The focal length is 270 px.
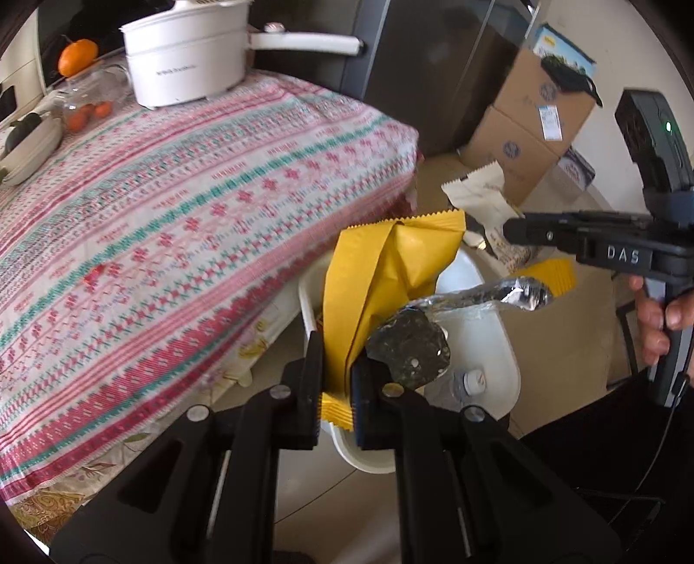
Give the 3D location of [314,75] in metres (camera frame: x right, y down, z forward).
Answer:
(-0.052, -0.470, 0.506)

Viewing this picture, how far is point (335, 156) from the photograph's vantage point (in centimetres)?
28.5

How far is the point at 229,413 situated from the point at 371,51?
21.87 inches

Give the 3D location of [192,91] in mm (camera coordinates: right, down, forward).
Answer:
(-225, -285, 301)

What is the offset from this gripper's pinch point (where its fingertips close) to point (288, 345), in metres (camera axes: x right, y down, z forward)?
(-0.087, 0.095, 0.339)

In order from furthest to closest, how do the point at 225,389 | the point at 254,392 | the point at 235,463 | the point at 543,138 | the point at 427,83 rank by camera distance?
the point at 543,138
the point at 427,83
the point at 254,392
the point at 225,389
the point at 235,463

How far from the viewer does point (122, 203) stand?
20.9 cm

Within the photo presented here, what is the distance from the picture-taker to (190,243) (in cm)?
20.0

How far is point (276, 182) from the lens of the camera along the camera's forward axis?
0.250 metres

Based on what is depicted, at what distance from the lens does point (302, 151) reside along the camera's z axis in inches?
11.14

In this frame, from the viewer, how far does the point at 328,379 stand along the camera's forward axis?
96mm

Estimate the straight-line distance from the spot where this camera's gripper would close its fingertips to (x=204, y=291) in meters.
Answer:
0.113

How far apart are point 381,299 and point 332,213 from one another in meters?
0.151

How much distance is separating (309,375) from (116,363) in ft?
0.538

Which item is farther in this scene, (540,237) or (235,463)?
(540,237)

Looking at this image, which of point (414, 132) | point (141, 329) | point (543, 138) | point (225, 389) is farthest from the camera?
point (543, 138)

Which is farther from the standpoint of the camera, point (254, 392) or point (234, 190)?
point (254, 392)

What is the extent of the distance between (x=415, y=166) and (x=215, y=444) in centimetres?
32.9

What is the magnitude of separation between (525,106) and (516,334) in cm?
78.0

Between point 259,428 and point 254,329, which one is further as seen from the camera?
point 254,329

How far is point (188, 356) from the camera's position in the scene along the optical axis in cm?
16.3

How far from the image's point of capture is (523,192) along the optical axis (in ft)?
2.766

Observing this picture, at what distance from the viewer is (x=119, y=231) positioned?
0.631ft

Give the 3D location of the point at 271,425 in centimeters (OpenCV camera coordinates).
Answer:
(-1.8, 4.1, 6.2)

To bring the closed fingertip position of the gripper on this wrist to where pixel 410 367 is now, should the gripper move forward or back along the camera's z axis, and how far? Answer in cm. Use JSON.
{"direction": "back", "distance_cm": 2.2}

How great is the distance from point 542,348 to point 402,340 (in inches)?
29.66

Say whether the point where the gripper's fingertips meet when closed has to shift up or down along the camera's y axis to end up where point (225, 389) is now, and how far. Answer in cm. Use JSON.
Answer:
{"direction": "down", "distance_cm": 7.5}
